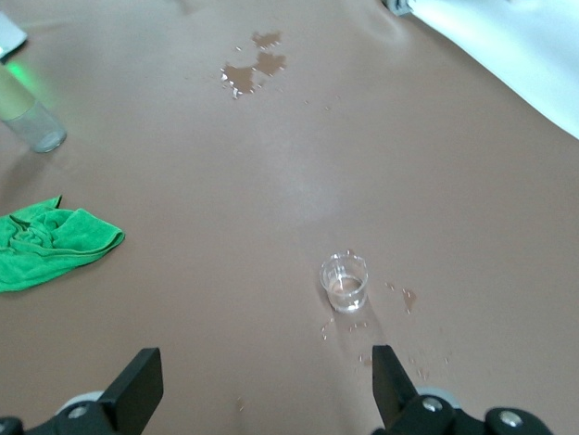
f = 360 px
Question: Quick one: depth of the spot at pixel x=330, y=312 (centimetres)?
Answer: 41.6 centimetres

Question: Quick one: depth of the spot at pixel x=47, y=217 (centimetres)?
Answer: 55.6 centimetres

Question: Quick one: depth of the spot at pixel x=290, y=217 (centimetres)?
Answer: 50.5 centimetres

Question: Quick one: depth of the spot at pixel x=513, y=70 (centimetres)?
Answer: 59.6 centimetres

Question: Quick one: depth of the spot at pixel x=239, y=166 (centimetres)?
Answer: 58.5 centimetres

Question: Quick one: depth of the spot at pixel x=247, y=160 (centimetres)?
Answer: 58.8 centimetres

